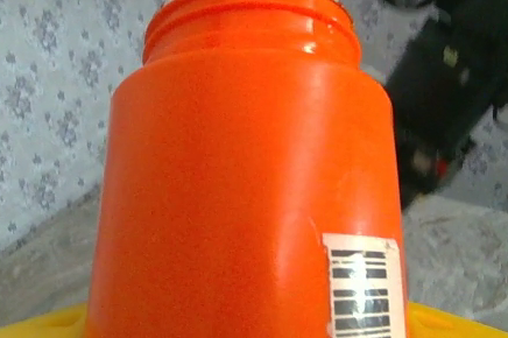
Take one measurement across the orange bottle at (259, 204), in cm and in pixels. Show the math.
Actual size ≈ 4.5 cm
Edges: (101, 204), (399, 204)
Size in the image = 399 - 101 = 298 px
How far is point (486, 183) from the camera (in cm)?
64.9
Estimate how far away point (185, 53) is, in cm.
6.5
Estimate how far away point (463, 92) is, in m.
0.236
